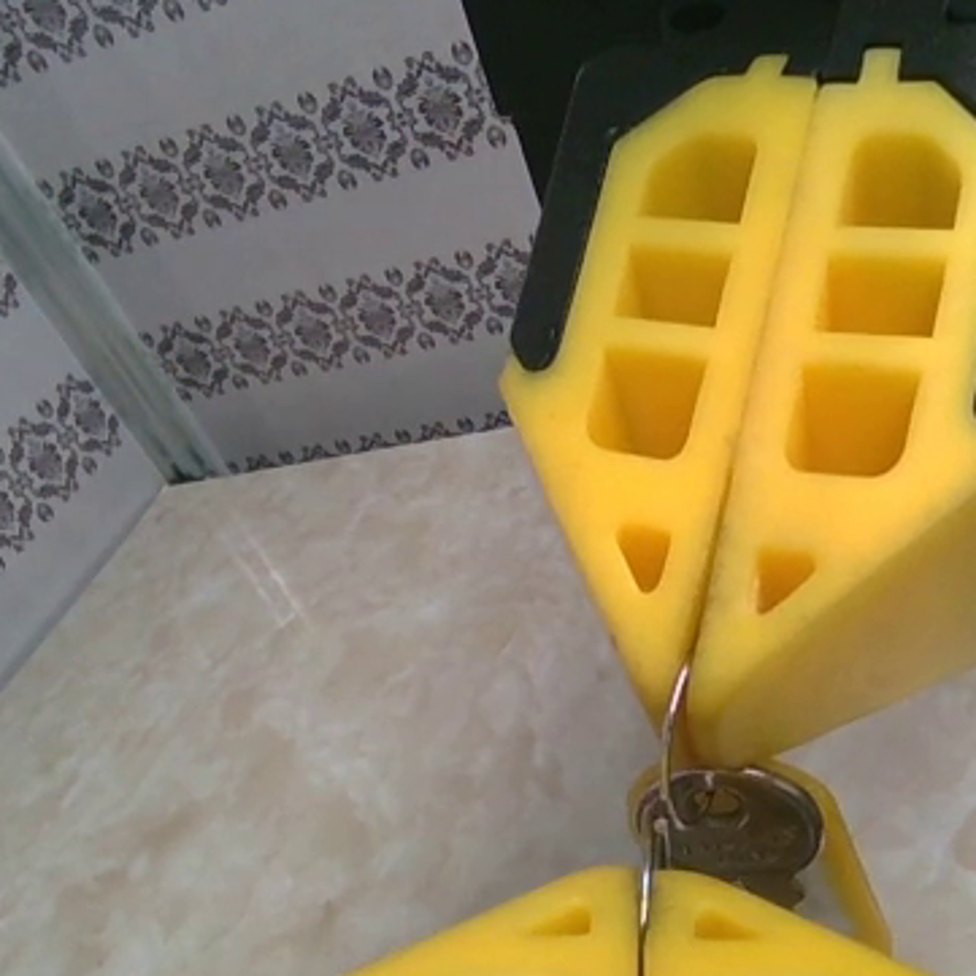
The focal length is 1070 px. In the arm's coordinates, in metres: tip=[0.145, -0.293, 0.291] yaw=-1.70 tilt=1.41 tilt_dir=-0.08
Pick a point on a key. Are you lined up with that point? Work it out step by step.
Key: at (731, 828)
Going straight down, the gripper lands: below the picture
Gap right in the picture ~ 0.007 m
Gap up in the picture ~ 0.014 m
Picture right, in the arm's axes = (cos(yaw), sin(yaw)) = (cos(-1.70), sin(-1.70)) = (-0.129, -0.992)
Picture up, in the arm's axes = (-sin(yaw), cos(yaw)) = (0.992, -0.129)
Move = gap right * picture right + gap up * picture up = 0.007 * (-0.129, -0.992) + 0.014 * (0.992, -0.129) = (0.013, -0.009) m
New position = tip + move = (0.145, -0.293) + (0.013, -0.009) = (0.158, -0.302) m
Length of the move = sqrt(0.013**2 + (-0.009)**2) = 0.016 m
Lined up (within 0.02 m)? 0.016 < 0.02, so yes
